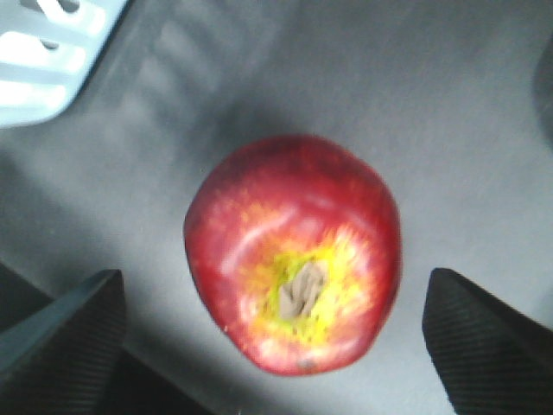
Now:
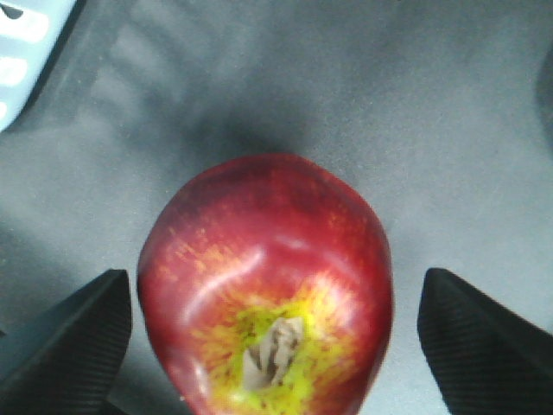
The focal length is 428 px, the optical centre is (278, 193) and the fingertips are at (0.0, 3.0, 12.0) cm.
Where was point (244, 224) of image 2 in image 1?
[280, 185]
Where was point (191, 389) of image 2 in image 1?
[234, 319]
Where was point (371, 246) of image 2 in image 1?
[384, 208]
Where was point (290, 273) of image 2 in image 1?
[318, 225]
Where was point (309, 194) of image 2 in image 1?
[333, 165]
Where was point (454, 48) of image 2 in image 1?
[461, 45]
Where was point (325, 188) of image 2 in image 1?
[346, 162]
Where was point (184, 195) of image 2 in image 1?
[224, 167]
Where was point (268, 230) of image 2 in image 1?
[300, 190]
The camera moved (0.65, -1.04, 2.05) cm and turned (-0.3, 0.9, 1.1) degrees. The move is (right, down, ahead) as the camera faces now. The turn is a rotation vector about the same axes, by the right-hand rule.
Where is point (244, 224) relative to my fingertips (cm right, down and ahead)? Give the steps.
In image 1: (280, 185)
Lens distortion: small
Corrected for the turn = (280, 185) rotated by (0.3, -0.9, -1.1) degrees = (273, 183)
Shift in y = 183 - 224 = -41 px
Pixels from centre = 183 - 193 = -10 px
Depth = (focal length × move down - pixels from centre × move ahead) / shift = (428 × (-1.04) - (-10) × 2.05) / (-41) = (-445.12 - (-20.5)) / (-41) = -424.62 / (-41) = 10.4 cm
Right of the camera = (x - centre x) × depth / focal length = (244 - 278) × 10.4 / 428 = -0.8 cm
Down from the camera = (y - centre y) × depth / focal length = (224 - 193) × 10.4 / 428 = 0.8 cm
From the fingertips = (right, down, depth) - fingertips = (-0.8, 0.8, 10.4) - (0.0, 3.0, 12.0) = (-0.8, -2.2, -1.6) cm
Would the fingertips close on that exact spot? no
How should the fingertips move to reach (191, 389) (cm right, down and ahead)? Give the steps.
In image 1: (234, 319)
Lens distortion: small
Corrected for the turn = (234, 319) rotated by (0.3, -0.9, -1.1) degrees = (230, 318)
Shift in y = 318 - 389 = -71 px
Pixels from centre = 318 - 193 = 125 px
Depth = (focal length × move down - pixels from centre × move ahead) / shift = (428 × (-1.04) - 125 × 2.05) / (-71) = (-445.12 - 256.25) / (-71) = -701.37 / (-71) = 9.9 cm
Right of the camera = (x - centre x) × depth / focal length = (191 - 278) × 9.9 / 428 = -2.0 cm
Down from the camera = (y - centre y) × depth / focal length = (389 - 193) × 9.9 / 428 = 4.5 cm
From the fingertips = (right, down, depth) - fingertips = (-2.0, 4.5, 9.9) - (0.0, 3.0, 12.0) = (-2.0, 1.5, -2.1) cm
Would the fingertips close on that exact spot? maybe
